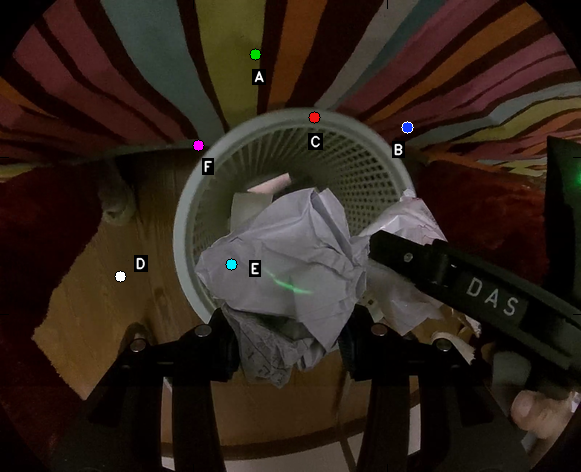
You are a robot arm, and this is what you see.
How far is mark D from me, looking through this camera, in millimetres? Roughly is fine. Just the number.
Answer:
367
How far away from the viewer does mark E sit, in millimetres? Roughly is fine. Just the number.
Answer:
84
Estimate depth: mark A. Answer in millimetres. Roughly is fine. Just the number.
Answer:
90
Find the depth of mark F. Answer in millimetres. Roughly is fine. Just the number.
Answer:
267
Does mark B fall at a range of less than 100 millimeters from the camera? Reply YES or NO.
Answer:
NO
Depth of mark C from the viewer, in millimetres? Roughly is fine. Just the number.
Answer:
176
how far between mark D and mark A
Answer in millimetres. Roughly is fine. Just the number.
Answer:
475
